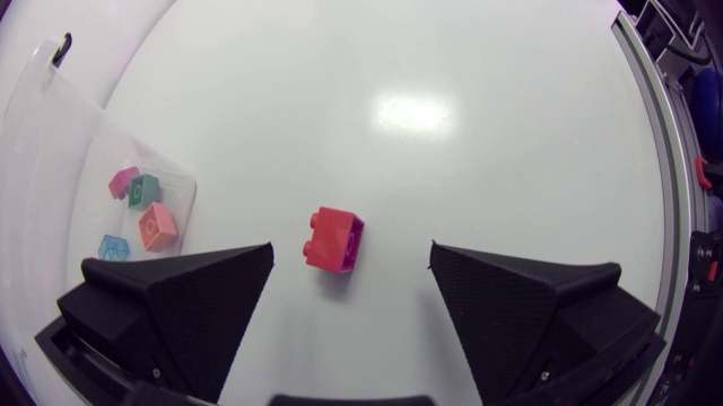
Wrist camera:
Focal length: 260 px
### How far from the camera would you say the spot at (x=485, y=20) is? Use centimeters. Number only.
18.3

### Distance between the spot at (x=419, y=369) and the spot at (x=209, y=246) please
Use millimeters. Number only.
176

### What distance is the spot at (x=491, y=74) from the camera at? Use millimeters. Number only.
166

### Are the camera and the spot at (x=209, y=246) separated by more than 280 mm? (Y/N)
N

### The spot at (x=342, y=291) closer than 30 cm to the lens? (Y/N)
Y

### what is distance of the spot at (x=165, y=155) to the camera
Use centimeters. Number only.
22.1

